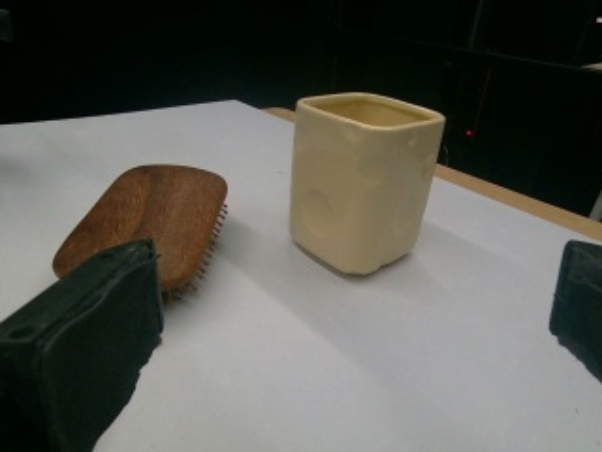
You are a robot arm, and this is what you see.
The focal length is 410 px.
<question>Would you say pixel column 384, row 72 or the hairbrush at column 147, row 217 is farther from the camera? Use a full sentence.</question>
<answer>Between pixel column 384, row 72 and the hairbrush at column 147, row 217, the one lying at greater depth is pixel column 384, row 72.</answer>
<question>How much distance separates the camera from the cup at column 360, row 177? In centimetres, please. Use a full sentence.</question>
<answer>The picture puts the cup at column 360, row 177 at a depth of 24.7cm.</answer>
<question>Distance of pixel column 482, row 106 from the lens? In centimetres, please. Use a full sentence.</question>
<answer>From the viewpoint of this photo, pixel column 482, row 106 is 179.7cm away.</answer>
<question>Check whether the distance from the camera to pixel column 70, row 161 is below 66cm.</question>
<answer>Yes.</answer>
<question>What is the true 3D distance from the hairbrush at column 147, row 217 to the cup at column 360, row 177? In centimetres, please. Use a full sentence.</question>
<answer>In the real scene, the hairbrush at column 147, row 217 and the cup at column 360, row 177 are separated by 13.3cm, point to point.</answer>
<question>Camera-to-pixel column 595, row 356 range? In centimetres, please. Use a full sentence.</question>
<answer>The range from the camera to pixel column 595, row 356 is 7.4cm.</answer>
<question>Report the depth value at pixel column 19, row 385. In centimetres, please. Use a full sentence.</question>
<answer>The range from the camera to pixel column 19, row 385 is 5.6cm.</answer>
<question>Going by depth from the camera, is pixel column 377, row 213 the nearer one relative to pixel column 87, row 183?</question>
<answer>Yes.</answer>
